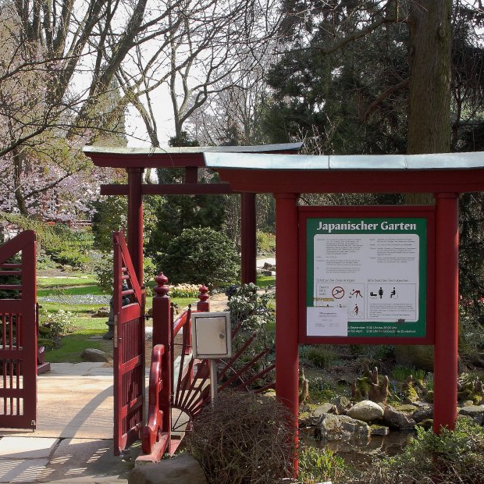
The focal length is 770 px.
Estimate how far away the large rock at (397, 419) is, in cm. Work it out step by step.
Endpoints: (383, 413), (413, 428)
Physical size ≈ 38.3 cm
Size in pixels = √((413 − 383)² + (428 − 413)²) = 34 px
Depth = focal length × physical size ÷ size in pixels = 770 × 38.3 ÷ 34 = 867.4 cm
